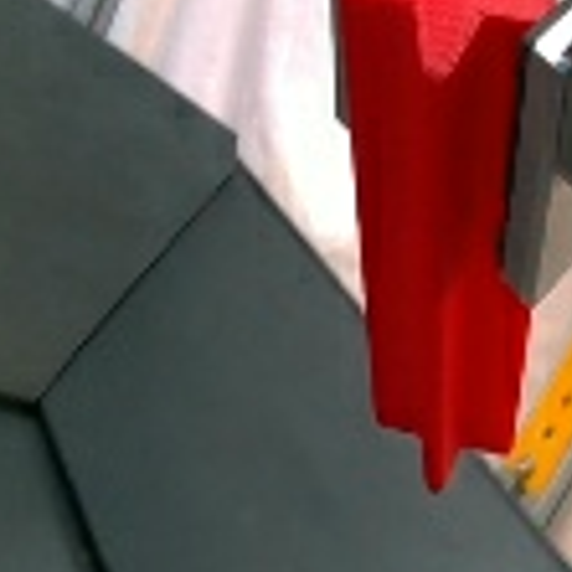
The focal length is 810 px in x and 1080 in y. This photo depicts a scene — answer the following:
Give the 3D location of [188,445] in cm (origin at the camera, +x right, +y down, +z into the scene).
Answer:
(-5.7, 7.2, 49.3)

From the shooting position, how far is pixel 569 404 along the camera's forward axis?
1.611 feet

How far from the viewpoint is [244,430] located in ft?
1.625

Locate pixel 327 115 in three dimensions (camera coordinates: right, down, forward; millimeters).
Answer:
(38, -111, 713)

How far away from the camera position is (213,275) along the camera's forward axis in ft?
1.923

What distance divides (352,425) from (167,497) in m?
0.112

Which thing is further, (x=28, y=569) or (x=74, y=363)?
(x=74, y=363)

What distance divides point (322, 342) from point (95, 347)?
149 millimetres

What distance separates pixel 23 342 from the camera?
0.527 m

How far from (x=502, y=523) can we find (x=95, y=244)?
306 millimetres

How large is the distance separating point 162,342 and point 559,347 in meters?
0.267

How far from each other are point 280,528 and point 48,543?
0.124 meters

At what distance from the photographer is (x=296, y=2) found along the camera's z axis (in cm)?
78.2

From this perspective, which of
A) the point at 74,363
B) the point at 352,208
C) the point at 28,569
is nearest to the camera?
the point at 28,569

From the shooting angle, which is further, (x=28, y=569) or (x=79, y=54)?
(x=79, y=54)

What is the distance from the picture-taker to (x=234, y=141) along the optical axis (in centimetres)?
67.3

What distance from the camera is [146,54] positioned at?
97.2 centimetres

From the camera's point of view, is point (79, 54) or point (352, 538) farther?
point (79, 54)

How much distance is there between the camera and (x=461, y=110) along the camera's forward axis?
0.372 feet

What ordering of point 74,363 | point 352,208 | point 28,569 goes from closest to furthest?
point 28,569, point 74,363, point 352,208

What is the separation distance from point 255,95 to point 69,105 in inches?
10.10

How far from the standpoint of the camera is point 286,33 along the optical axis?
0.780 metres

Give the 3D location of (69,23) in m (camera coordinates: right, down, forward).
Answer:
(-0.144, -0.133, 0.579)
